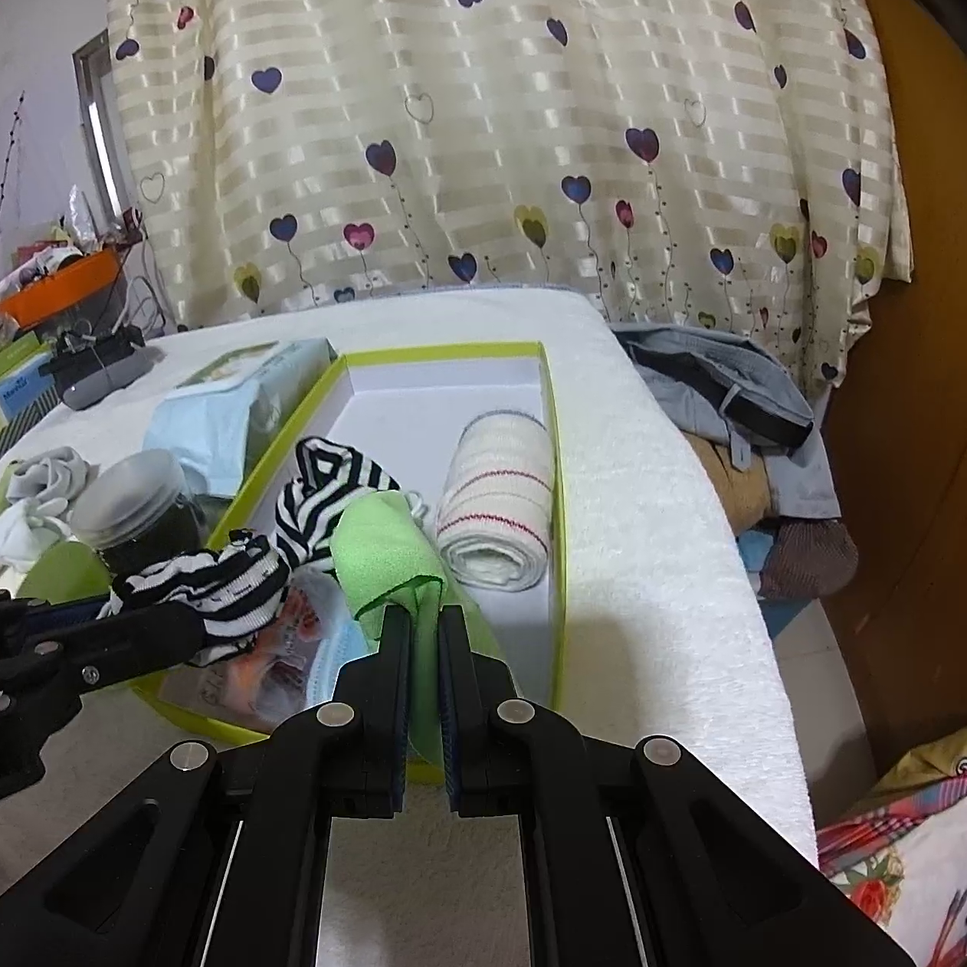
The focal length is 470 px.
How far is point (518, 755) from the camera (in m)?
0.071
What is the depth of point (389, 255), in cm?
70.8
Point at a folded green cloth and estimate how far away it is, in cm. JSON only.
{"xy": [384, 552], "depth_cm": 12.5}
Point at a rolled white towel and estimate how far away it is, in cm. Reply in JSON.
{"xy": [497, 509], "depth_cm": 17.0}
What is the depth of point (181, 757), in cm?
6.3
